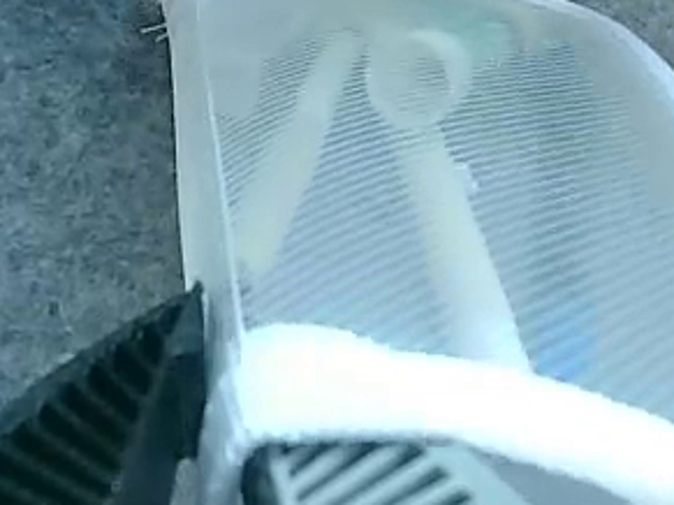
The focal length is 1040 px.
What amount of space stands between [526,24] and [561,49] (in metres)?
0.013

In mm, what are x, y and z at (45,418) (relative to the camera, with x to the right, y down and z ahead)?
(-30, 17, 108)

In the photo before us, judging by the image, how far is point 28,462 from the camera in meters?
0.099

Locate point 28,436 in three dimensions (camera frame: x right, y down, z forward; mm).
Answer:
(-31, 18, 105)

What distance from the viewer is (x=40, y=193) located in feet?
0.902

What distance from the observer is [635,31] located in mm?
301

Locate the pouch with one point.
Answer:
(635, 262)

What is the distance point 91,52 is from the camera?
0.280 meters

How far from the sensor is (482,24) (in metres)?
0.285

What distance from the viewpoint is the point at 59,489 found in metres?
0.097

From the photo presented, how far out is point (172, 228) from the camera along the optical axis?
0.913 ft

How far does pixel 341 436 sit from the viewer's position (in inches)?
4.14
